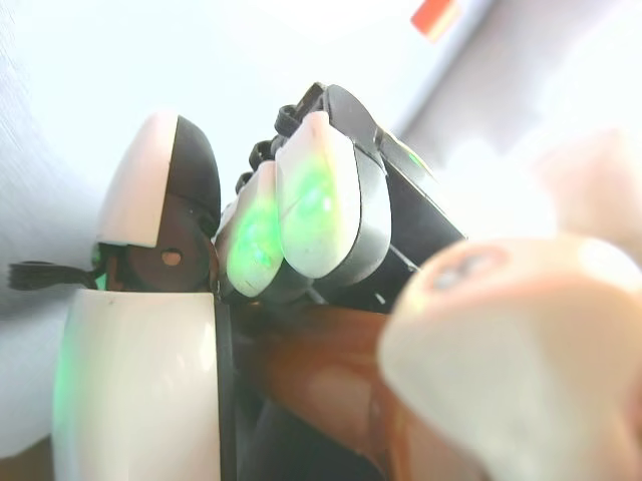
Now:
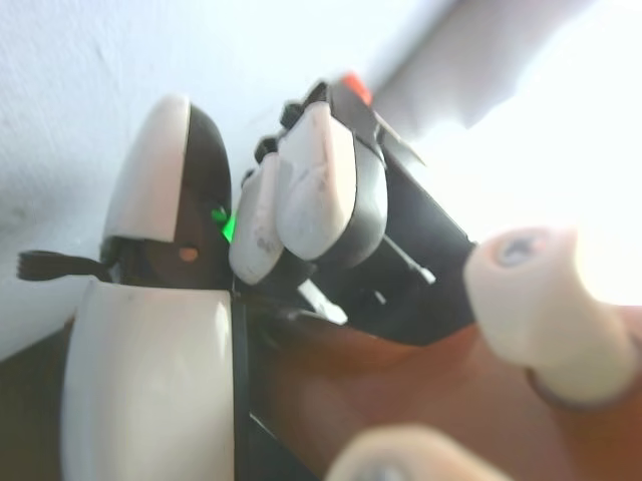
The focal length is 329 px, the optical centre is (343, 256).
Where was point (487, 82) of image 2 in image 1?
[506, 114]
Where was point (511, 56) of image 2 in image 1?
[528, 85]
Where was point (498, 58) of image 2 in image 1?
[514, 89]
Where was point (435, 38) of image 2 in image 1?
[446, 79]
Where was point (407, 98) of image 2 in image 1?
[427, 140]
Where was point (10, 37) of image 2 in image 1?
[17, 165]
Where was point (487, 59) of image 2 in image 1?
[503, 92]
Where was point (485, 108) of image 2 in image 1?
[509, 140]
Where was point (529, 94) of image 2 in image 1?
[555, 120]
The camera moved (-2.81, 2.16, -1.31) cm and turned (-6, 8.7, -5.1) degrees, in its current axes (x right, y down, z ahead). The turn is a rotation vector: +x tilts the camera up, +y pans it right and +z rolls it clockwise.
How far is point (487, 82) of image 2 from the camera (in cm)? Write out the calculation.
Match in image 1: (506, 114)
Lens distortion: small
Corrected for the turn = (506, 114) rotated by (6, -8.7, 5.1) degrees = (467, 95)
Shift in x = 467 − 487 = -20 px
Pixels from centre = 467 − 343 = 124 px
Depth = (focal length × move right − pixels from centre × move ahead) ÷ shift = (329 × (-2.81) − 124 × (-1.31)) ÷ (-20) = (-924.49 − (-162.44)) ÷ (-20) = -762.05 ÷ (-20) = 38.1 cm
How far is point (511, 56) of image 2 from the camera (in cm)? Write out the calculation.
Match in image 1: (528, 85)
Lens distortion: small
Corrected for the turn = (528, 85) rotated by (6, -8.7, 5.1) degrees = (491, 69)
Shift in x = 491 − 511 = -20 px
Pixels from centre = 491 − 343 = 148 px
Depth = (focal length × move right − pixels from centre × move ahead) ÷ shift = (329 × (-2.81) − 148 × (-1.31)) ÷ (-20) = (-924.49 − (-193.88)) ÷ (-20) = -730.61 ÷ (-20) = 36.5 cm
